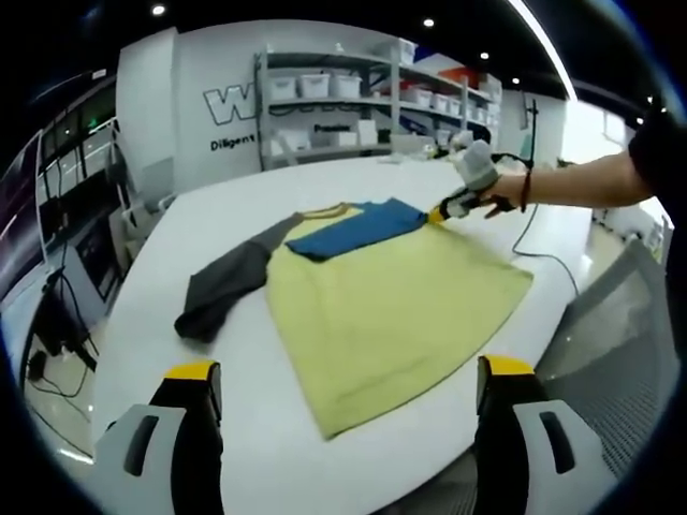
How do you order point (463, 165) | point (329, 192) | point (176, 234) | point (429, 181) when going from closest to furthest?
point (463, 165) < point (176, 234) < point (329, 192) < point (429, 181)

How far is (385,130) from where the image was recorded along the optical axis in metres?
2.768

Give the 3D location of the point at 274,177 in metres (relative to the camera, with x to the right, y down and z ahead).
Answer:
(-0.311, -0.335, 0.888)

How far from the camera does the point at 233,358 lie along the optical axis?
0.200 meters

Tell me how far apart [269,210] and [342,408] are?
19.57 inches

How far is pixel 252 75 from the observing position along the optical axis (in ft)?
5.941

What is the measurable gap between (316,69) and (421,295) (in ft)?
10.047

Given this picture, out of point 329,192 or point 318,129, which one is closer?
point 329,192

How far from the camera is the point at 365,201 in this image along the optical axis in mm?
576

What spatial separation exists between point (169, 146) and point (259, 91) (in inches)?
44.81

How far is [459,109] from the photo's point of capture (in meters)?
2.796

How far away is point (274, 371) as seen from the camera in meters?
0.192

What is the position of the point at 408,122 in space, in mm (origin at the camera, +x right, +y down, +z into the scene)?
(975, -2162, 3134)

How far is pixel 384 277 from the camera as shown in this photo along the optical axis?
30.8 centimetres

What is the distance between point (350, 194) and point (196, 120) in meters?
2.404

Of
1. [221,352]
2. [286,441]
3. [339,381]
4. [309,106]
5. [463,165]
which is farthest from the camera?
[309,106]

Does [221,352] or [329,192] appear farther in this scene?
[329,192]

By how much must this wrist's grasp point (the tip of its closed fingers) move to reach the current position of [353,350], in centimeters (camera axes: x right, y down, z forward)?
(0.8, 4.2, 8.9)

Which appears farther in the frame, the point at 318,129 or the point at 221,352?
the point at 318,129

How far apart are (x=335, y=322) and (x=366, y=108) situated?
327.9 centimetres

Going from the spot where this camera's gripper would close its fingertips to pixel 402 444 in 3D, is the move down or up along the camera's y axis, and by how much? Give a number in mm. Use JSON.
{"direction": "down", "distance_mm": 97}

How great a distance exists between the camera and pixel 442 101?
256.4 centimetres

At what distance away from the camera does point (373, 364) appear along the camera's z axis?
0.648 ft

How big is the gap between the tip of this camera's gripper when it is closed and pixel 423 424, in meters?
0.110

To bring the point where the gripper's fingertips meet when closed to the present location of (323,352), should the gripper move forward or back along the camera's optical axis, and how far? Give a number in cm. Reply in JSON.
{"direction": "forward", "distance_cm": 8.7}

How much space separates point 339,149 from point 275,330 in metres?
2.395

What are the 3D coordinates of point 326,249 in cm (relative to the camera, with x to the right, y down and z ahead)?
(-3.4, -1.2, 36.5)
